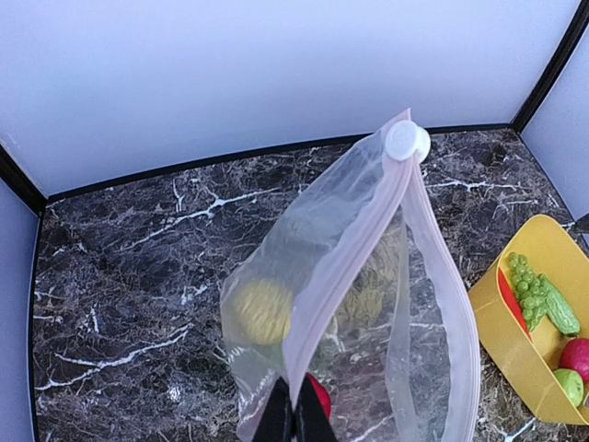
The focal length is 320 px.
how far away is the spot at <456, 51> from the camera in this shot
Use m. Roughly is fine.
0.48 m.
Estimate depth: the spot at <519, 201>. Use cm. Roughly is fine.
54 cm.
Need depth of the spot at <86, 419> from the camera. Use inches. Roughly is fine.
13 in.
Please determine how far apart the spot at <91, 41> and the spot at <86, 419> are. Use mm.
524 mm.
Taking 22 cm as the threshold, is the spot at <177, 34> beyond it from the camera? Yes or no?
Yes.
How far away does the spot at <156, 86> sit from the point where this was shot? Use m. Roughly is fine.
0.42 m.
